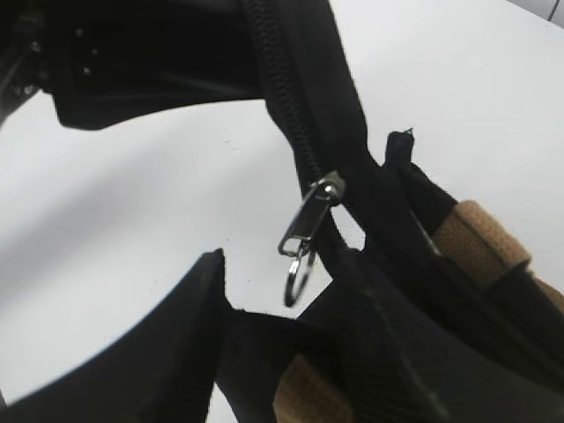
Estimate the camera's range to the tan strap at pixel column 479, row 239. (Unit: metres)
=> Around 0.143 metres.
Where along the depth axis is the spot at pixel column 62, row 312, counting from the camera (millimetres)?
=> The spot at pixel column 62, row 312 sits about 343 millimetres away.
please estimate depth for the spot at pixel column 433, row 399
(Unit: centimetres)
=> 5.8 centimetres.
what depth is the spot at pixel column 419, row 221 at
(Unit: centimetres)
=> Estimated at 15.8 centimetres.
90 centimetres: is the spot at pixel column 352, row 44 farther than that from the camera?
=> No
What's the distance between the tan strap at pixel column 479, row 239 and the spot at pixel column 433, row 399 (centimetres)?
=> Around 9.6 centimetres, point to point.
